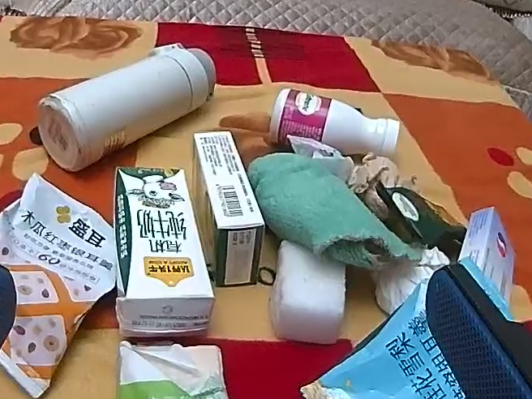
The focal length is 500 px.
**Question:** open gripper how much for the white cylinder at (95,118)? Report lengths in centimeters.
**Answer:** 6.0

